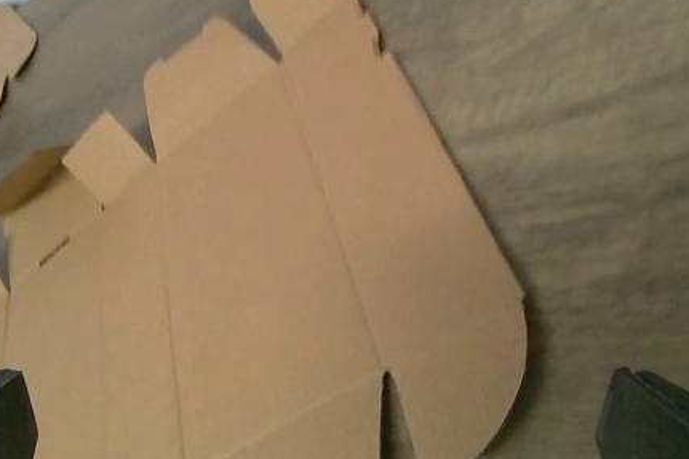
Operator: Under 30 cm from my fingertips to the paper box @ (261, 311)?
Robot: Yep.
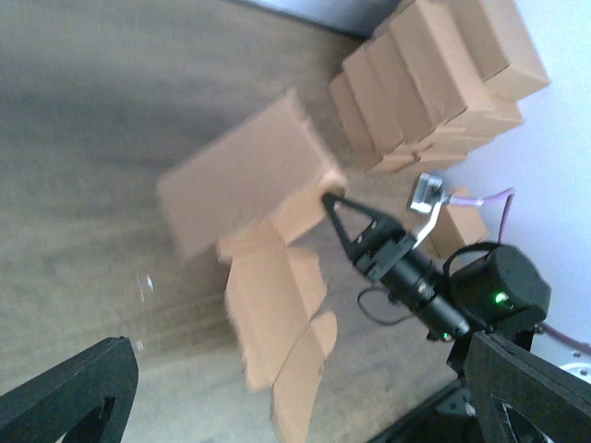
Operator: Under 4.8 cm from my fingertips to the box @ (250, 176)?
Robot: Nope.
